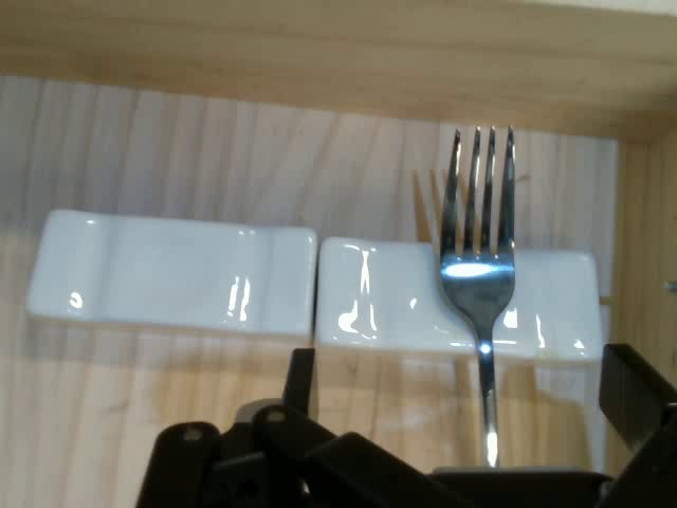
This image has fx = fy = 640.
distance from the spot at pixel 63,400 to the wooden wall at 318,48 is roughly 6.5 inches
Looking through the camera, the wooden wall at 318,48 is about 8.7 inches away.
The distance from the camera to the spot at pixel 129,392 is 9.9 inches.
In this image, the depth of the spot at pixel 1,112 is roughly 10.7 inches.
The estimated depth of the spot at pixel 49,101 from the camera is 10.7 inches.
